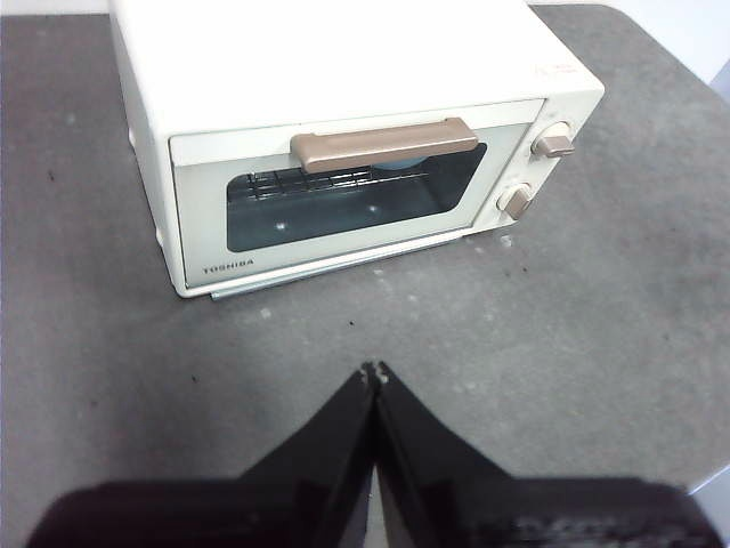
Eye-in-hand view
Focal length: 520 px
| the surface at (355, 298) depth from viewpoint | 0.506m. |
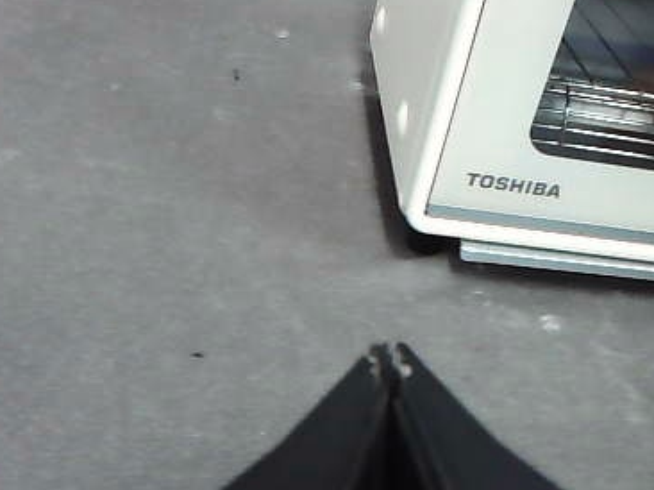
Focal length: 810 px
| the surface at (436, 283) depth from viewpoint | 0.357m. |
